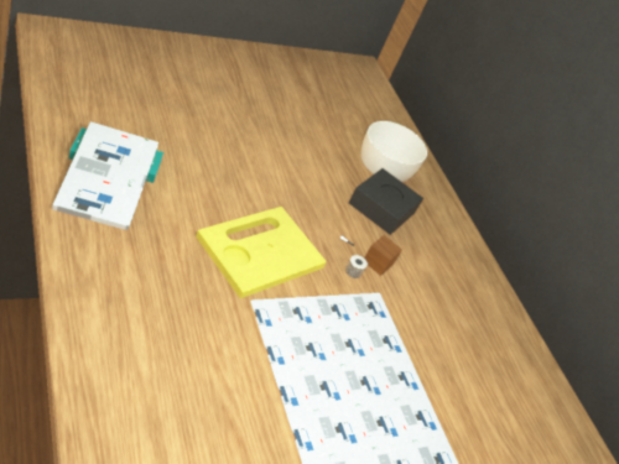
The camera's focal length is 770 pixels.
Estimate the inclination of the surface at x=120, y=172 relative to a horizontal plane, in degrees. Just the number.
9
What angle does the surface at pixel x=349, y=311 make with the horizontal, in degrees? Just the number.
0
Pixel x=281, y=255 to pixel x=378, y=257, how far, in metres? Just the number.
0.16
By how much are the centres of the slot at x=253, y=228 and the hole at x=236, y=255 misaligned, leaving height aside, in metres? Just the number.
0.06
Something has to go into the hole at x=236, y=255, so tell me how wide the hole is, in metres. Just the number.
0.04
